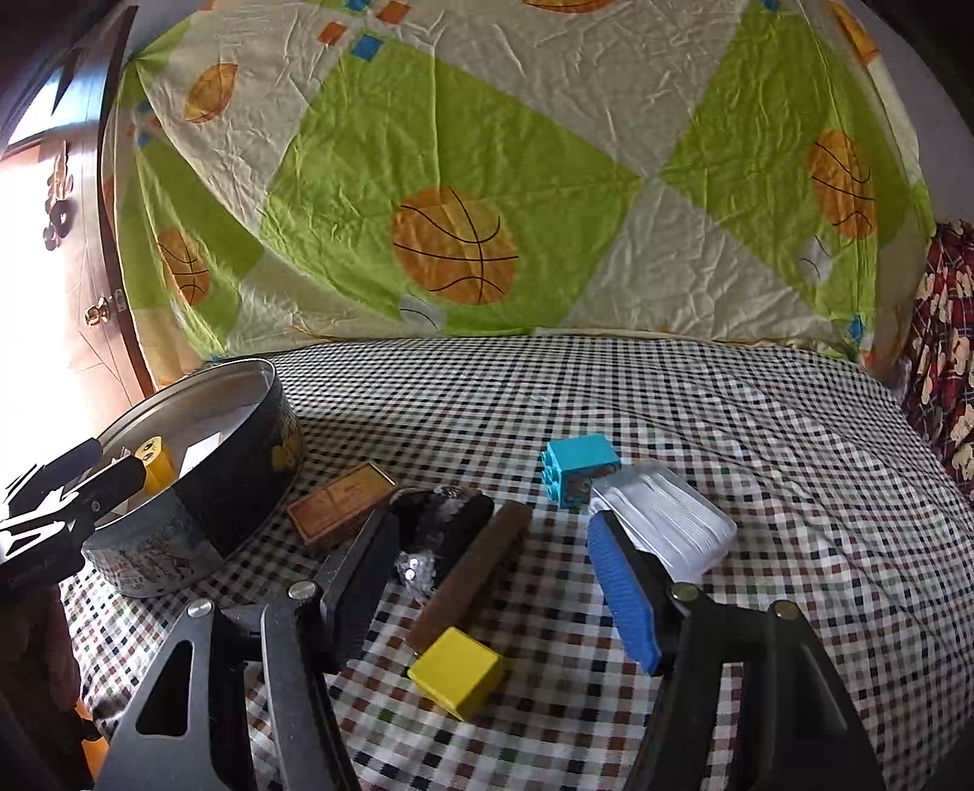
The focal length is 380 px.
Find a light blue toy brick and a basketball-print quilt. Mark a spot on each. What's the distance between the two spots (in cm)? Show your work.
Light blue toy brick: pixel (573, 462), depth ≈ 21.6 cm
Basketball-print quilt: pixel (326, 168), depth ≈ 36.9 cm
Difference in the image plane ≈ 43.5 cm
Depth difference = 36.9 - 21.6 = 15.3 cm
Distance = sqrt(difference in the image plane^2 + depth difference^2) = sqrt(43.5^2 + 15.3^2) = 46.1 cm
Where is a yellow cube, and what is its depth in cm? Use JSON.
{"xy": [458, 671], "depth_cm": 11.7}
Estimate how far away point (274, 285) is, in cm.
49.0
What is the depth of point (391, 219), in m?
0.405
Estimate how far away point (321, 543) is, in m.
0.198
